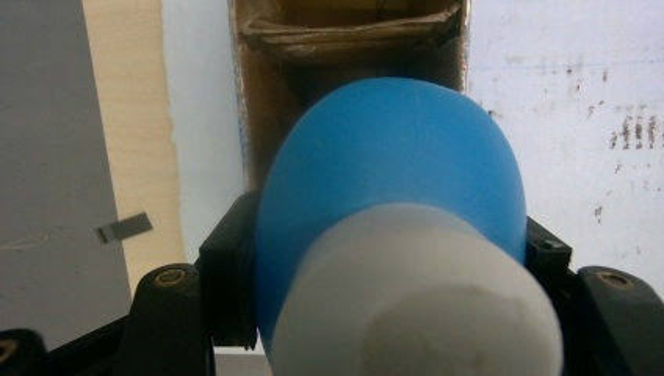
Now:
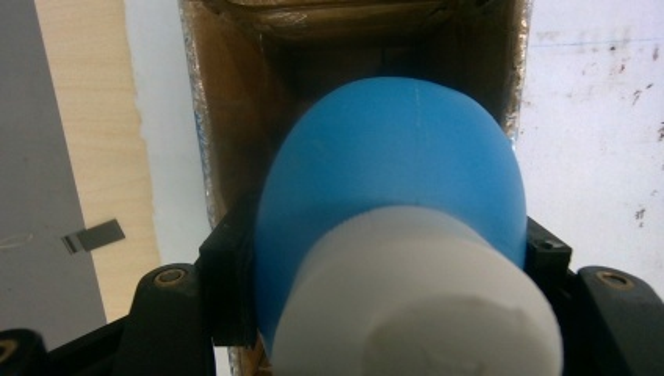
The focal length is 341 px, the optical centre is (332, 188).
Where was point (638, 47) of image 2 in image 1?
[590, 70]
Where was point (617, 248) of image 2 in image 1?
[580, 241]
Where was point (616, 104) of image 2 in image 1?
[574, 117]
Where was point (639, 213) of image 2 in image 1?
[597, 211]
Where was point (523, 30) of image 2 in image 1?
[464, 67]
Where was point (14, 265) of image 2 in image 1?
[29, 265]
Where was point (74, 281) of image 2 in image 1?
[85, 281]
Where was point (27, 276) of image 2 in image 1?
[41, 276]
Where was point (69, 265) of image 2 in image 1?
[81, 265]
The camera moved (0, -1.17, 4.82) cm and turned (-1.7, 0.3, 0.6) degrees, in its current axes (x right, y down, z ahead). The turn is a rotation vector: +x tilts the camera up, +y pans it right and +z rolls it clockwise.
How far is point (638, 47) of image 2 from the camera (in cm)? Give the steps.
Same point in image 1: (590, 70)
Lens distortion: small
Corrected for the turn = (590, 70) rotated by (1.7, -0.3, -0.6) degrees = (589, 56)
Parallax in x = 589 − 638 = -49 px
Pixels from centre = 589 − 332 = 257 px
Depth = (focal length × move right − pixels from centre × move ahead) / parallax = (341 × 0 − 257 × 4.82) / (-49) = (0 − 1238.74) / (-49) = -1238.74 / (-49) = 25.3 cm
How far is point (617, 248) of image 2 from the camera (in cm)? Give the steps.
Same point in image 1: (580, 241)
Lens distortion: small
Corrected for the turn = (580, 241) rotated by (1.7, -0.3, -0.6) degrees = (577, 228)
Parallax in x = 577 − 617 = -40 px
Pixels from centre = 577 − 332 = 245 px
Depth = (focal length × move right − pixels from centre × move ahead) / parallax = (341 × 0 − 245 × 4.82) / (-40) = (0 − 1180.9) / (-40) = -1180.9 / (-40) = 29.5 cm
